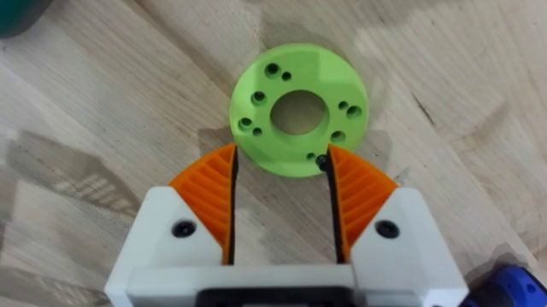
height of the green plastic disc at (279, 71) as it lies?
2 centimeters
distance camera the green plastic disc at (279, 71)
19 centimeters
